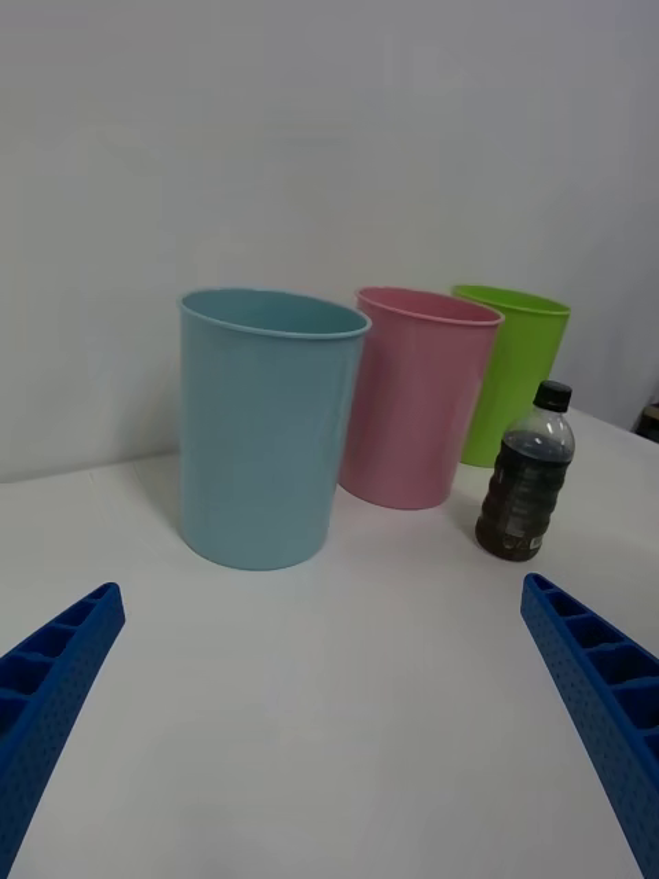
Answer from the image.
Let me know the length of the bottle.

~169 mm

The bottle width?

~60 mm

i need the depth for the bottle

~470 mm

